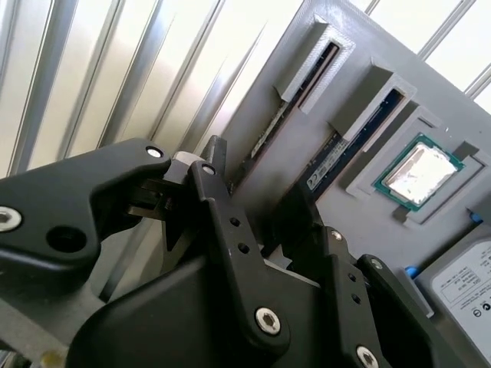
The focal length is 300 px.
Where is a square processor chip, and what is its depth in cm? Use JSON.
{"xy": [423, 168], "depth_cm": 16.5}
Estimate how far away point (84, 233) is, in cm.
6.2
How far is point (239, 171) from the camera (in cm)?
17.3
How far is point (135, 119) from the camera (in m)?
0.165
